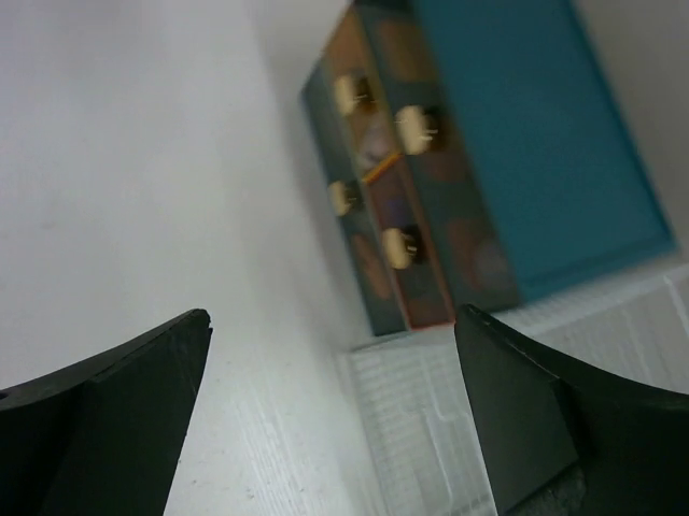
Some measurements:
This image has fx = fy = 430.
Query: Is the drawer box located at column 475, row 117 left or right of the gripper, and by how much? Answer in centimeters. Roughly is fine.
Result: 11 centimeters right.
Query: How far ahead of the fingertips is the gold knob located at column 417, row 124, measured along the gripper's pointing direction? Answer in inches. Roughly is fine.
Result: 9 inches.
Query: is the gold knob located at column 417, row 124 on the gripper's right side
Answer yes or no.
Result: Yes.
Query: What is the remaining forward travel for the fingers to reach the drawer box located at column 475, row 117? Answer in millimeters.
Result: 217 millimeters.
